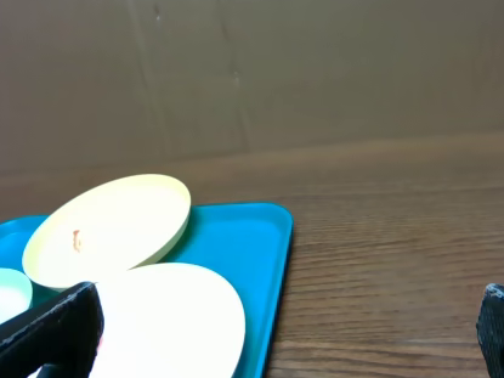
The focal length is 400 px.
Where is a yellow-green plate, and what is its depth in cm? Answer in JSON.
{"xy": [111, 229], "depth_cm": 47.1}
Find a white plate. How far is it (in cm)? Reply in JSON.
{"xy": [165, 320], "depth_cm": 33.7}
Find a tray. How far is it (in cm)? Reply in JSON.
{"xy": [256, 246], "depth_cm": 41.7}
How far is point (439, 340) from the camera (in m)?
0.283
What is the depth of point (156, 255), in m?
0.393
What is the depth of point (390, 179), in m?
0.499
